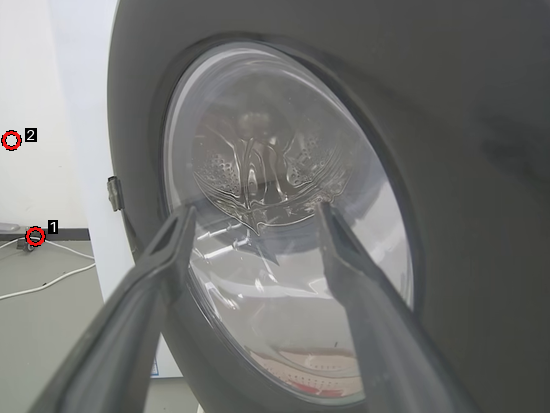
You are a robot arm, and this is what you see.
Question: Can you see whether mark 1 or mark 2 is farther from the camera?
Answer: mark 1

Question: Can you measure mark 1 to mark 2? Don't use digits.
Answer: thirty-six centimetres

